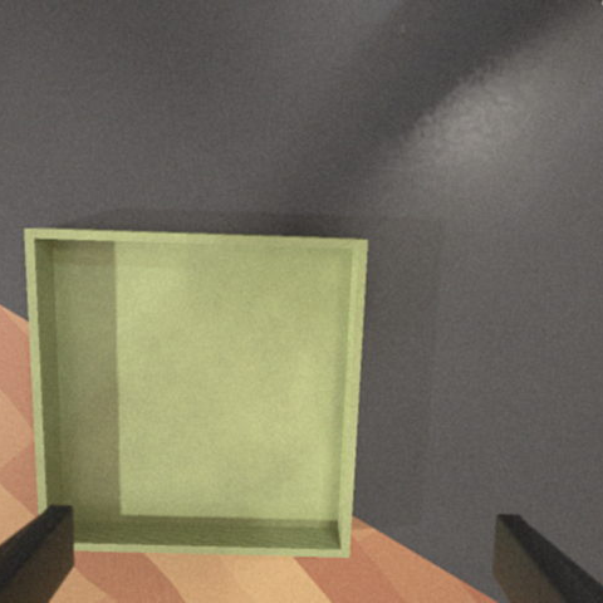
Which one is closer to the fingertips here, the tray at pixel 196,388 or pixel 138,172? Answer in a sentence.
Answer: My pick is the tray.
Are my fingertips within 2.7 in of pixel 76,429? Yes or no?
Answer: No
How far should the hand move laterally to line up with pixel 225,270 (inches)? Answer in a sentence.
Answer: It's 1.1 in to the left.
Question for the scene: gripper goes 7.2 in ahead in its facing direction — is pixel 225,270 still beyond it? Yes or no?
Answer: No
